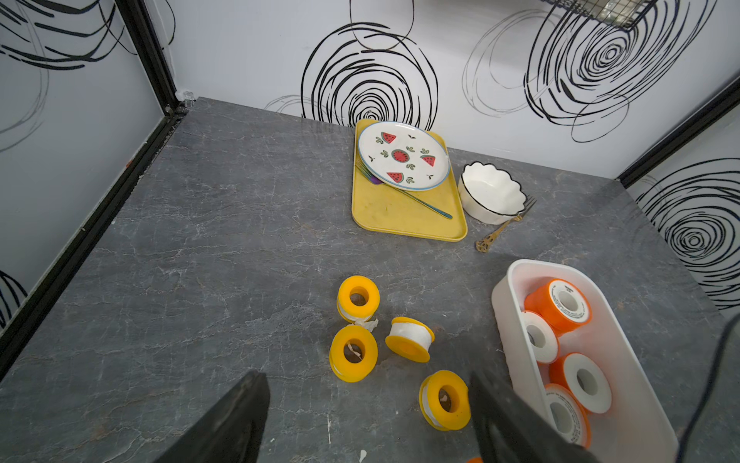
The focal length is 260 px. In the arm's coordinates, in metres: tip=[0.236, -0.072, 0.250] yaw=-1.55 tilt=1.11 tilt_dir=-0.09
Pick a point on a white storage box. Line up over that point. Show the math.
White storage box: pixel (505, 288)
Spot straight below the gripper: (319, 418)
Error right in the image: about 0.248 m
Error up in the image: about 0.148 m
Image right, in the arm's axes = (cos(yaw), sin(yaw)) = (cos(-1.55), sin(-1.55)) = (0.021, -1.000)
Image up, in the arm's axes = (-sin(yaw), cos(yaw)) = (1.000, 0.021)
Move = error right * image right + error up * image up = 0.248 * (0.021, -1.000) + 0.148 * (1.000, 0.021) = (0.153, -0.245) m
New position = tip + move = (0.236, -0.072) + (0.153, -0.245) = (0.389, -0.317) m
Length of the move = sqrt(0.153^2 + (-0.245)^2) = 0.289 m
Already lined up (within 0.02 m)? 0.289 >= 0.02, so no
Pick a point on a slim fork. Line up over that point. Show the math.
Slim fork: pixel (420, 201)
Spot straight below the gripper: (319, 418)
Error right in the image: about 0.161 m
Error up in the image: about 0.336 m
Image right, in the arm's axes = (cos(yaw), sin(yaw)) = (cos(-1.55), sin(-1.55)) = (0.021, -1.000)
Image up, in the arm's axes = (-sin(yaw), cos(yaw)) = (1.000, 0.021)
Move = error right * image right + error up * image up = 0.161 * (0.021, -1.000) + 0.336 * (1.000, 0.021) = (0.339, -0.154) m
New position = tip + move = (0.236, -0.072) + (0.339, -0.154) = (0.575, -0.226) m
Length of the move = sqrt(0.339^2 + (-0.154)^2) = 0.372 m
Already lined up (within 0.02 m)? 0.372 >= 0.02, so no
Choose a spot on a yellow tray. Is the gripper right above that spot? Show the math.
Yellow tray: pixel (400, 225)
Spot straight below the gripper: (319, 418)
Error right in the image: about 0.115 m
Error up in the image: about 0.275 m
Image right, in the arm's axes = (cos(yaw), sin(yaw)) = (cos(-1.55), sin(-1.55)) = (0.021, -1.000)
Image up, in the arm's axes = (-sin(yaw), cos(yaw)) = (1.000, 0.021)
Move = error right * image right + error up * image up = 0.115 * (0.021, -1.000) + 0.275 * (1.000, 0.021) = (0.277, -0.109) m
New position = tip + move = (0.236, -0.072) + (0.277, -0.109) = (0.513, -0.181) m
Length of the move = sqrt(0.277^2 + (-0.109)^2) = 0.298 m
Lined up (within 0.02 m)? 0.298 >= 0.02, so no
